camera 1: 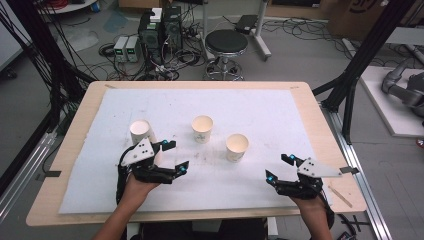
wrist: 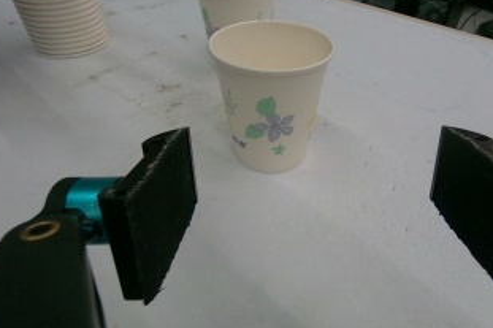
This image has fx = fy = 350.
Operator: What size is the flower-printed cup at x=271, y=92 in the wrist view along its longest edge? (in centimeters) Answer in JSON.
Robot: {"result_cm": 9.9}
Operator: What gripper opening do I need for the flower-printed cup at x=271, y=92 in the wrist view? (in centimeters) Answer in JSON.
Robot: {"result_cm": 5.8}
